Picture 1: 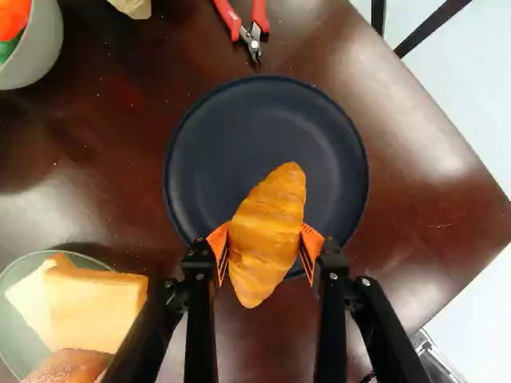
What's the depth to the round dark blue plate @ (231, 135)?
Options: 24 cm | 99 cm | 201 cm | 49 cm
24 cm

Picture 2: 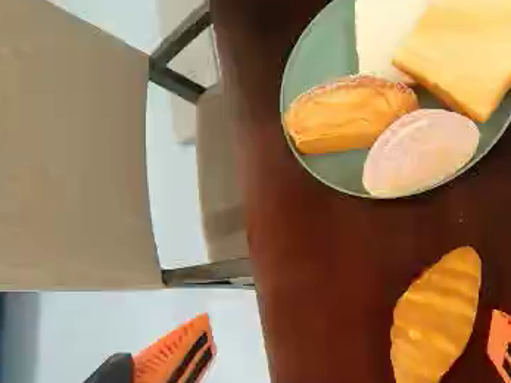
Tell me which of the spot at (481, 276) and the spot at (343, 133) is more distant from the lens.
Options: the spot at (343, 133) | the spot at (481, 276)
the spot at (343, 133)

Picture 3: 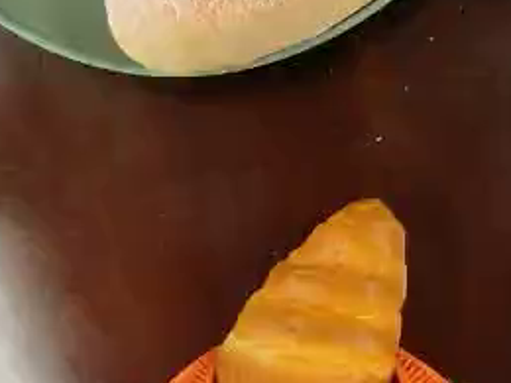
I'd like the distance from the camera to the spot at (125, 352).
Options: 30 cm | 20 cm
20 cm

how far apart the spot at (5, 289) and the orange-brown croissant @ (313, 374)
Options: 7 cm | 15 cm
15 cm

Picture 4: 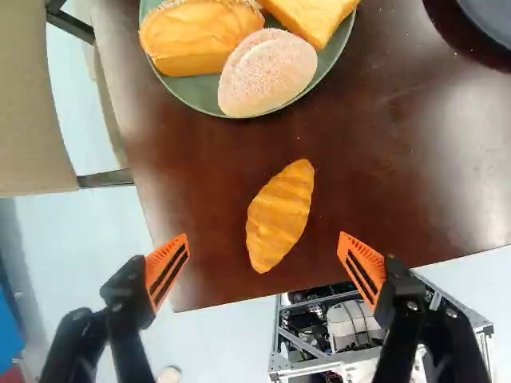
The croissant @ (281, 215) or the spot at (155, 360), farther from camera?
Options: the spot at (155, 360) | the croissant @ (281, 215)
the spot at (155, 360)

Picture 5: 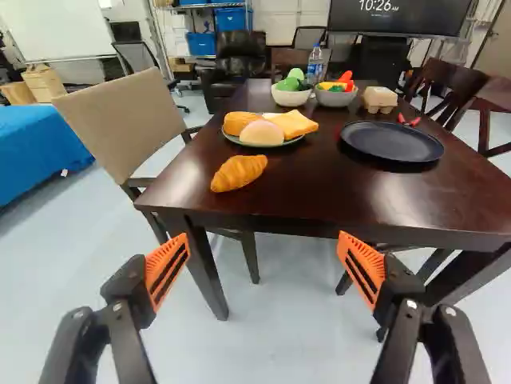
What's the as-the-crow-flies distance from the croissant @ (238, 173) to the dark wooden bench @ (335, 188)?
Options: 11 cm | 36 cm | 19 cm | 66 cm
19 cm

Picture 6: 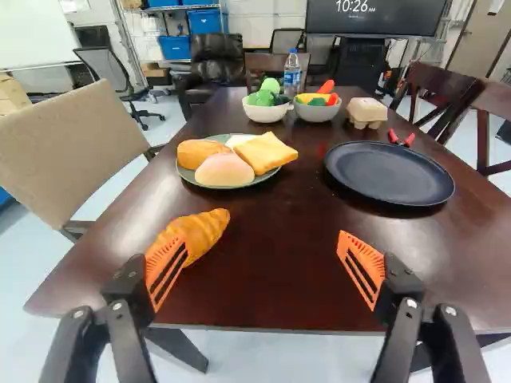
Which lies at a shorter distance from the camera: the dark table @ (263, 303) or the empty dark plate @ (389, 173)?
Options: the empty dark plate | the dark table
the dark table

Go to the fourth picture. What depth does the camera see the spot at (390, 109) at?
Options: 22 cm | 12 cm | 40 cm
22 cm

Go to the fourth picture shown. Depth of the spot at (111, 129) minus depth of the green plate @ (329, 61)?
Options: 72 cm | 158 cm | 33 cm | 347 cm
33 cm

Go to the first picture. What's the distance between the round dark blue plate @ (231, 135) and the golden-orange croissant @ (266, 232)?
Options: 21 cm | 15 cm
15 cm

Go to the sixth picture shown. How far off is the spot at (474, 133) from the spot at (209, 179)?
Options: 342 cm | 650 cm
342 cm

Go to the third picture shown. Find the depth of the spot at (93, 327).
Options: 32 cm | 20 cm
20 cm

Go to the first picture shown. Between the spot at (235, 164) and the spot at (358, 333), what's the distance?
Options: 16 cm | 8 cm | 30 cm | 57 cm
30 cm

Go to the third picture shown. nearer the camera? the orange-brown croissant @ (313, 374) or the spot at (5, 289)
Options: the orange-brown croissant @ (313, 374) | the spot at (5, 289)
the orange-brown croissant @ (313, 374)

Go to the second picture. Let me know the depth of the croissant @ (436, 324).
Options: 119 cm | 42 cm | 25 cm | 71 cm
25 cm

